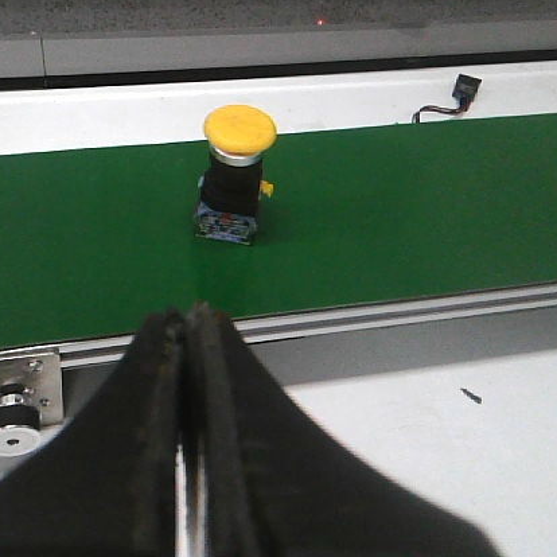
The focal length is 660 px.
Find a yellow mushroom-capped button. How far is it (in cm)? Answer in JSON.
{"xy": [238, 129], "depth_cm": 33.2}
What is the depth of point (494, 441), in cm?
37.2
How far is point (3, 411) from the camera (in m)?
0.319
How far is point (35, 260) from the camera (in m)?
0.361
